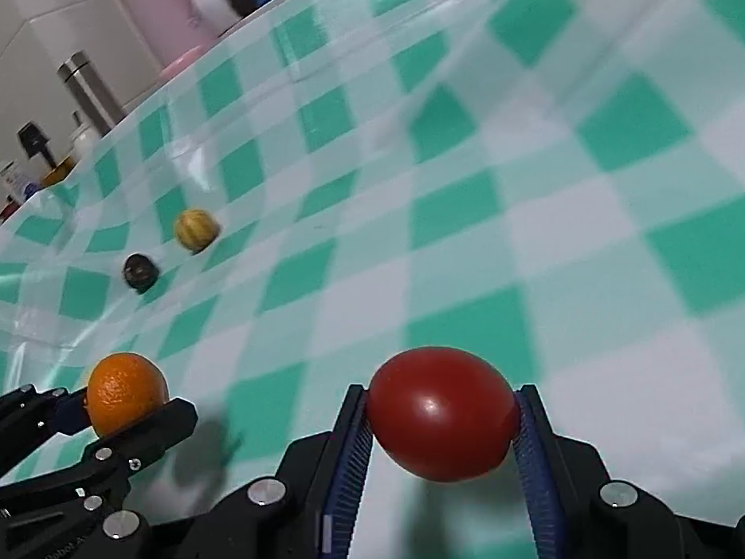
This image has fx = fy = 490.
(1) Give the 3D distance separating the orange at (x=125, y=386) and the tomato at (x=444, y=415). Tell me briefly.
Solution: Close to 14.5 centimetres.
(2) What's the tomato at (x=444, y=415)'s width? Tell me briefly.
Solution: Somewhere near 3.6 centimetres.
(3) So which is further, the orange at (x=125, y=386) or the tomato at (x=444, y=415)? Answer in a sentence.
Solution: That's the orange.
